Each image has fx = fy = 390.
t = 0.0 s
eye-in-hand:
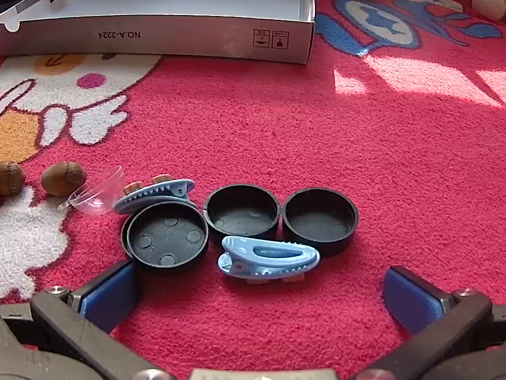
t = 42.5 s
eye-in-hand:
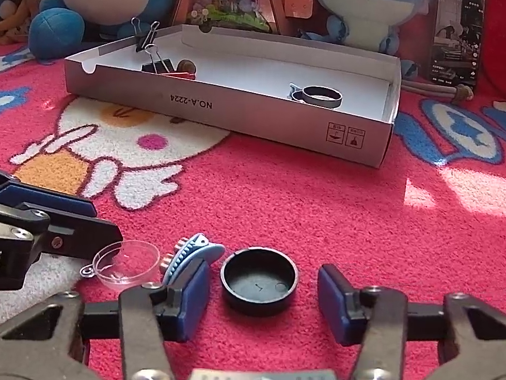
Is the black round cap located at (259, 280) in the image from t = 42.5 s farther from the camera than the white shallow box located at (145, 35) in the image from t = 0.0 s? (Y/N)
N.
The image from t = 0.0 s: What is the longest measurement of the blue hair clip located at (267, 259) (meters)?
0.038 metres.
